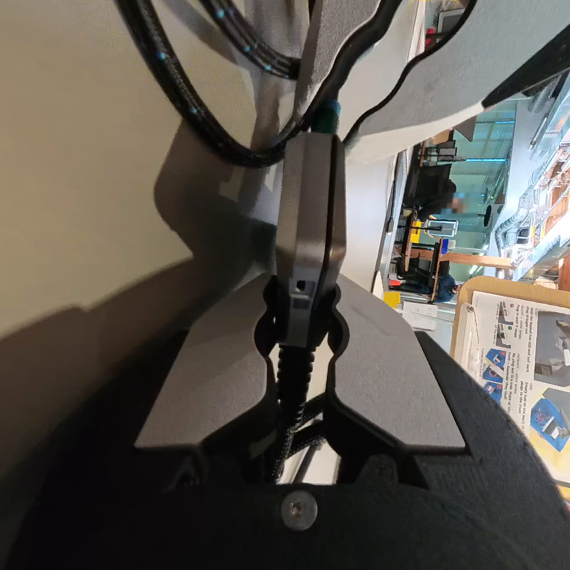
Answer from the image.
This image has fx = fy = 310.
range to pixel <349, 435> ... 2.7 in.
d(pixel <526, 308>, pixel <118, 246>) ... 25.5 in.
pixel <218, 19> depth ... 3.8 in.
pixel <526, 308> camera depth ... 20.5 in.
